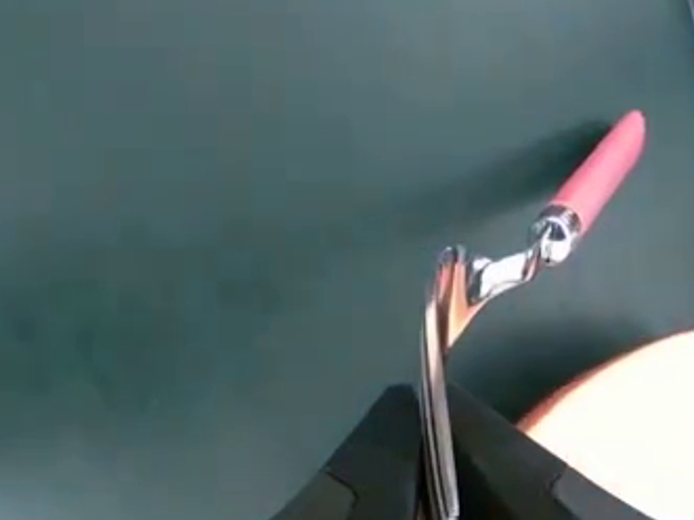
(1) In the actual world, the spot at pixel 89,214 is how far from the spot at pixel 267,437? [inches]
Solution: 2.9 inches
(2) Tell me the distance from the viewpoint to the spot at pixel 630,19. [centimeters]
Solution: 23.4 centimeters
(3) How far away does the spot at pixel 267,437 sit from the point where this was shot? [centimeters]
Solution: 18.2 centimeters
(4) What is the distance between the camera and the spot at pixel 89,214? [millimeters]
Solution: 166 millimeters
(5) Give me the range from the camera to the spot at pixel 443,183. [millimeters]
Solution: 204 millimeters
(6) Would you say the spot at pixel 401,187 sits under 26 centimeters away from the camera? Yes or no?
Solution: Yes
